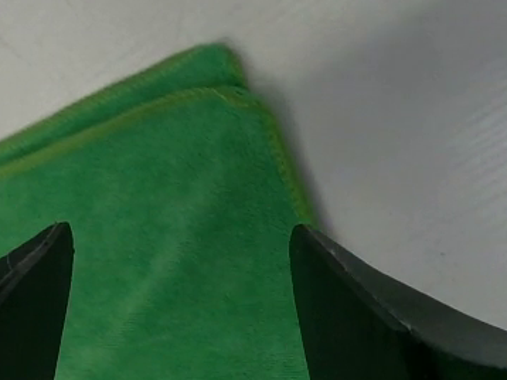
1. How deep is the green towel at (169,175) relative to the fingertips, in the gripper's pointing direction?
2.5 in
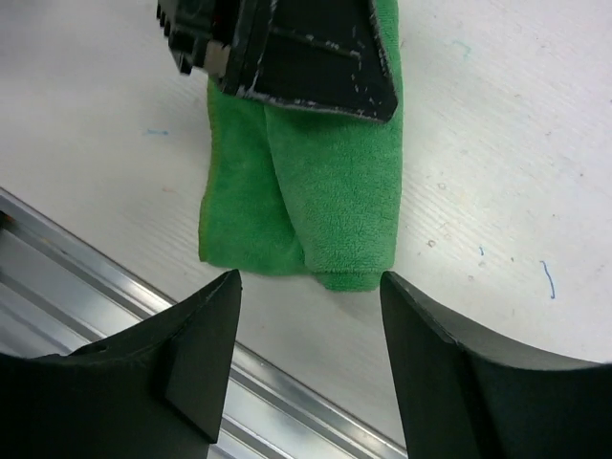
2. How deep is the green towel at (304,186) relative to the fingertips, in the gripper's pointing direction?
2.1 in
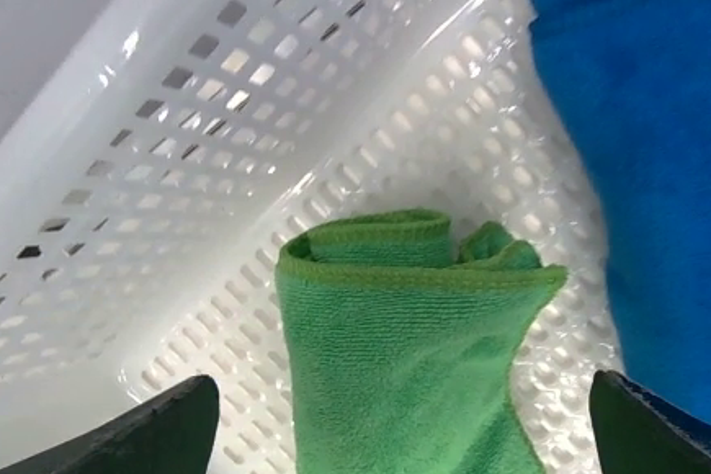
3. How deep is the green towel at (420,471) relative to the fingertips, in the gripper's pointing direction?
0.2 in
